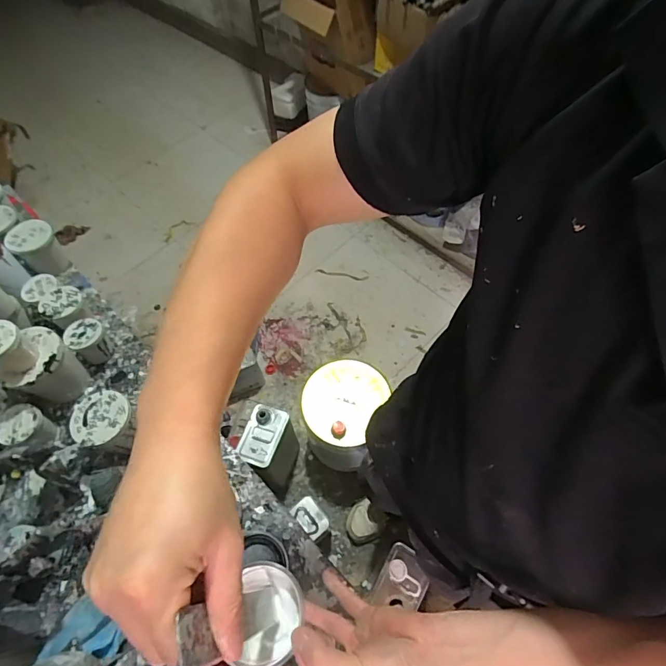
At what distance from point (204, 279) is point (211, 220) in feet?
0.166

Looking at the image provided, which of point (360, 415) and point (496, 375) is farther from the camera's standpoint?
point (360, 415)

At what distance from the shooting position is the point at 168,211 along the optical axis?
5.812 ft

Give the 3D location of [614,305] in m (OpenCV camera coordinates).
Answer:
(0.142, -0.014, 0.209)

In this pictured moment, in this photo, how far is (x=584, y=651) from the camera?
306mm

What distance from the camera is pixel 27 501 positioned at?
0.688m

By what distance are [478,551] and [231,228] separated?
0.369 meters

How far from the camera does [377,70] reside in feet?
4.340

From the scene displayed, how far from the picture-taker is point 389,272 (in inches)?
64.37

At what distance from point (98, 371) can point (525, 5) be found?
84.1cm

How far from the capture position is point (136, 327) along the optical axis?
158.6cm

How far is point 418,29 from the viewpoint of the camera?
109.6cm

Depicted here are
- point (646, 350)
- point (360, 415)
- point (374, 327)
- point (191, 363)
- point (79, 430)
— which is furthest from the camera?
point (374, 327)

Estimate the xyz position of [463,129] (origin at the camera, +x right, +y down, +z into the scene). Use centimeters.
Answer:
(7.6, -11.8, 24.1)

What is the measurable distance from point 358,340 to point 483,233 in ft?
4.191

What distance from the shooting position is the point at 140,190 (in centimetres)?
181.9

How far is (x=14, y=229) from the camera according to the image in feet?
2.799

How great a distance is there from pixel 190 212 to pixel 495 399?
1758 mm

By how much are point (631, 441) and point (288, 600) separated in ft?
1.031

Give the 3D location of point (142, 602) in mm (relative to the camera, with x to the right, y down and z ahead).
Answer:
(-91, 129, 198)

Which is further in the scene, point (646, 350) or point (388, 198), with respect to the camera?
point (388, 198)

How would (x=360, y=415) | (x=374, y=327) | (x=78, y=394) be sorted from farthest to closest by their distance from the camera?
1. (x=374, y=327)
2. (x=360, y=415)
3. (x=78, y=394)

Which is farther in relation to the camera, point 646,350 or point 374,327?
point 374,327
